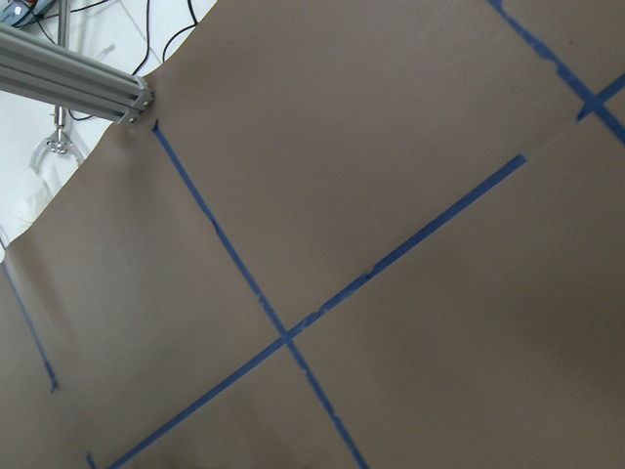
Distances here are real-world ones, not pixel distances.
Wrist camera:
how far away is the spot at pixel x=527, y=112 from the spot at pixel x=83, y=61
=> around 491mm
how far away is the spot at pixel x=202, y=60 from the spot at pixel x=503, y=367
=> around 511mm
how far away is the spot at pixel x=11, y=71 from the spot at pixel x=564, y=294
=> around 598mm
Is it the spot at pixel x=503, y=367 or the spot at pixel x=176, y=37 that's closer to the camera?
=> the spot at pixel x=503, y=367
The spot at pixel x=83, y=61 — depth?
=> around 528mm
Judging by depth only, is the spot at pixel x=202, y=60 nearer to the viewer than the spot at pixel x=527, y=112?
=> nope
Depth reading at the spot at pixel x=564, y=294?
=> around 414mm
